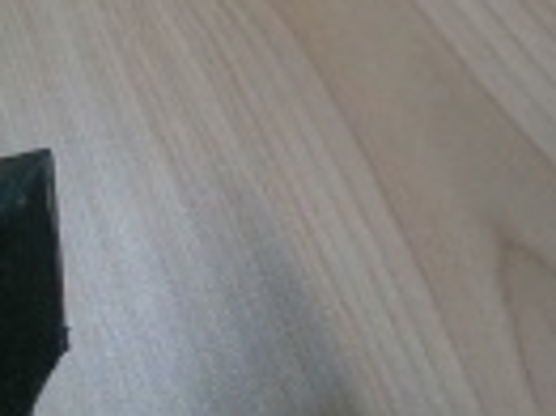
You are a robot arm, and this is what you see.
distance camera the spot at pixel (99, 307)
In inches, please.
about 5.6 in
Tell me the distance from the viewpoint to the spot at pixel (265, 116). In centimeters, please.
about 15.0 cm
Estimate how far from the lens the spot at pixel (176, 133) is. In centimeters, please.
about 15.4 cm
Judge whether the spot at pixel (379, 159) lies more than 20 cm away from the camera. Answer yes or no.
no
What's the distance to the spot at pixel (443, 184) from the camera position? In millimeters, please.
about 136 mm
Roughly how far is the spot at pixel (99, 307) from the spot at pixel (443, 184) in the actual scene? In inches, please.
about 2.2 in
